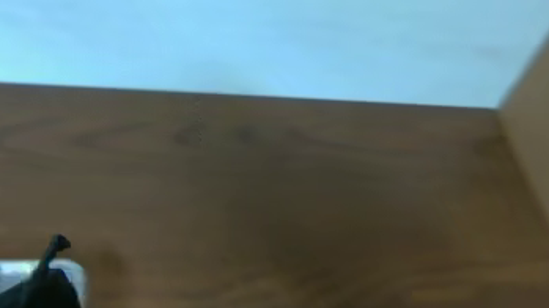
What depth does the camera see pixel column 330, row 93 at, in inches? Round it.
33 in from the camera.
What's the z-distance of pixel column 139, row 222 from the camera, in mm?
Its depth is about 653 mm.
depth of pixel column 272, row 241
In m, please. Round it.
0.66 m from the camera.
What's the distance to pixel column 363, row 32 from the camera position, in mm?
734 mm or so.
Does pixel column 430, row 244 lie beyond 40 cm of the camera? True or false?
true
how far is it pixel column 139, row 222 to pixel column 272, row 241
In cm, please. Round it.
Best guess: 17 cm.
